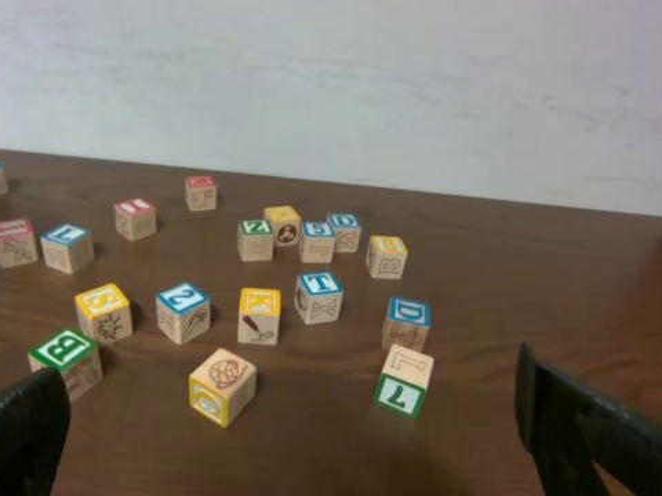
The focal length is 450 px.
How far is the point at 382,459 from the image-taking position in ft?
0.899

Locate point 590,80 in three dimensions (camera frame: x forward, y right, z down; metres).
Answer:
(0.580, 0.319, -0.207)

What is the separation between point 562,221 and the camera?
624 millimetres

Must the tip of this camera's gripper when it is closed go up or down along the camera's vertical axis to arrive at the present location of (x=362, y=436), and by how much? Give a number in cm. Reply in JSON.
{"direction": "down", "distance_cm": 8.4}

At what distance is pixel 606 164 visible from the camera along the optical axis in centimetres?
64.0

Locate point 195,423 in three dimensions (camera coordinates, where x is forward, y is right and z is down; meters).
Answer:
(0.270, -0.084, 0.109)

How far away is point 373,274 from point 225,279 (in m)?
0.141

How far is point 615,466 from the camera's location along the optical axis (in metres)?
0.075

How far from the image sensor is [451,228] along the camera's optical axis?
558mm

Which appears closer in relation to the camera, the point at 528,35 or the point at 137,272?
the point at 137,272

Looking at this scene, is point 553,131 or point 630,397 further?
point 553,131

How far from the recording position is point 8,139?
558mm

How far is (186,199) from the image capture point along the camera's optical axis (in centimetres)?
52.0

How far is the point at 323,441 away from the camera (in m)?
0.276

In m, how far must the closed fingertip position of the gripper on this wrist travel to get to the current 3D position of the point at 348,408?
0.220

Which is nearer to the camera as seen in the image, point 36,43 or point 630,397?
point 630,397

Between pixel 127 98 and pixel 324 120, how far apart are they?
253 millimetres

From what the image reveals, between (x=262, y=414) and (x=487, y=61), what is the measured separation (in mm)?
489

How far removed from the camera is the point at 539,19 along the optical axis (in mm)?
540

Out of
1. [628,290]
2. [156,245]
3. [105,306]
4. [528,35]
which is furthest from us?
[528,35]

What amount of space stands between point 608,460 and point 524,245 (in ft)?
1.659

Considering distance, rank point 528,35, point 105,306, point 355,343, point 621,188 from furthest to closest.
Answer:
point 621,188 > point 528,35 > point 355,343 > point 105,306

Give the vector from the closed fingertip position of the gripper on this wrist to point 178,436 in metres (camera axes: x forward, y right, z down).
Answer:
(0.166, -0.082, 0.079)

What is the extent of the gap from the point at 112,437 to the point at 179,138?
1.379ft

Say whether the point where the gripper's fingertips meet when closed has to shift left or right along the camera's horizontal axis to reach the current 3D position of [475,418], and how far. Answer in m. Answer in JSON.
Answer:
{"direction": "right", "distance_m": 0.106}

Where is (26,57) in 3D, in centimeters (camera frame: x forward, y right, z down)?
(51.1, -37.3, -23.5)

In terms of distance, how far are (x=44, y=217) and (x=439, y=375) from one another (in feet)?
1.349
